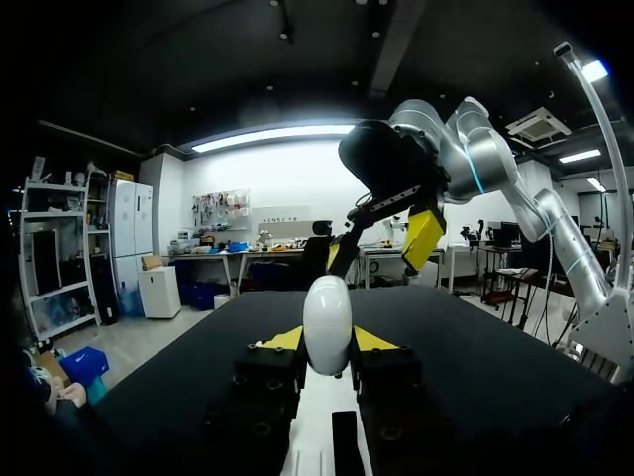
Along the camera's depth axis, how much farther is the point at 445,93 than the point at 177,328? 59 cm
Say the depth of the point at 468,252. 318 cm
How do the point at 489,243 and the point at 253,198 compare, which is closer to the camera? The point at 489,243
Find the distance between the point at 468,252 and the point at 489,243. 82 cm
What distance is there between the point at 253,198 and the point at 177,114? 229 cm
